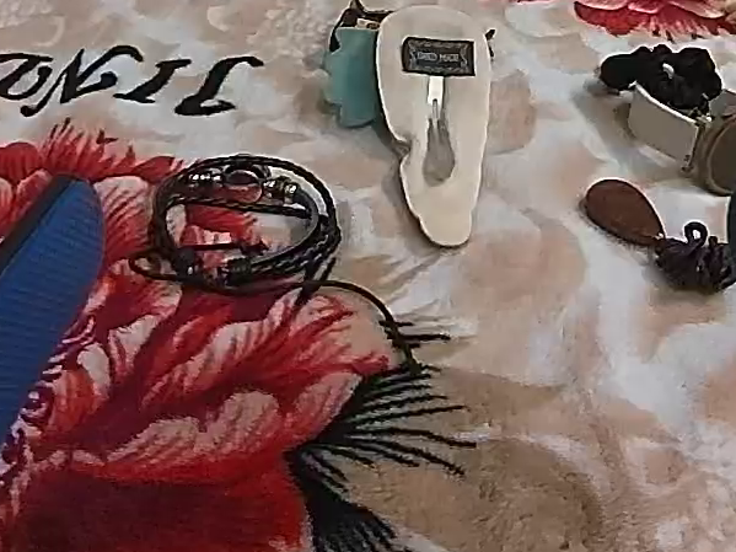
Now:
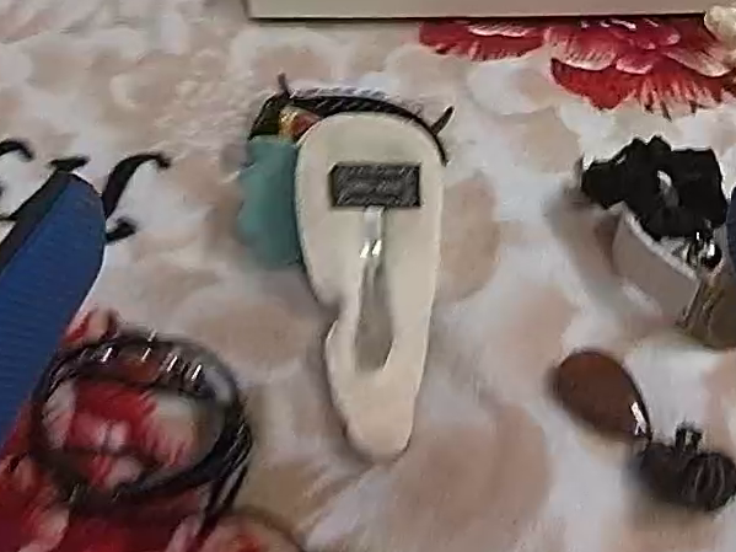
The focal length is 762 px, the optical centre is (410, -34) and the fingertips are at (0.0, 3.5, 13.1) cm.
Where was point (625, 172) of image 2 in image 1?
[637, 63]
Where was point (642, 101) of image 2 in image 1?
[650, 29]
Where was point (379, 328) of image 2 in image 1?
[442, 158]
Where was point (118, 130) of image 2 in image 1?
[215, 43]
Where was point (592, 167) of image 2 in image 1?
[610, 60]
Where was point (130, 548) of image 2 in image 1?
[236, 315]
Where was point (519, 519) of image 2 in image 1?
[562, 296]
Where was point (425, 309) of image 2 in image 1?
[479, 154]
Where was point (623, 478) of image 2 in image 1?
[645, 271]
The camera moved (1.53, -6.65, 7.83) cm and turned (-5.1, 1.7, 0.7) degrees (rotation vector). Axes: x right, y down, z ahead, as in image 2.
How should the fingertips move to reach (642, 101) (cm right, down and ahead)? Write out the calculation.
Match in image 1: (650, 29)
Lens distortion: small
Without the rotation = (650, 29) rotated by (5.1, -1.7, -0.7) degrees = (625, -42)
Parallax in y = -42 - 101 = -143 px
Pixels from centre = -42 - (-34) = -8 px
Depth = (focal length * move down - pixels from centre * move ahead) / parallax = (762 * (-6.65) - (-8) * 7.83) / (-143) = (-5067.3 - (-62.64)) / (-143) = -5004.66 / (-143) = 35.0 cm
Right of the camera ~ 11.1 cm
Down from the camera ~ 6.5 cm
From the fingertips = (right, down, depth) - fingertips = (11.1, 6.5, 35.0) - (0.0, 3.5, 13.1) = (11.1, 3.0, 21.9) cm
Between the fingers? no
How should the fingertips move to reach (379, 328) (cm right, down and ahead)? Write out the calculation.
Match in image 1: (442, 158)
Lens distortion: too large to triangulate
Depth by eye ~ 22.5 cm
Right of the camera ~ -1.0 cm
Down from the camera ~ 11.6 cm
From the fingertips = (right, down, depth) - fingertips = (-1.0, 11.6, 22.5) - (0.0, 3.5, 13.1) = (-1.0, 8.1, 9.4) cm
Between the fingers? no
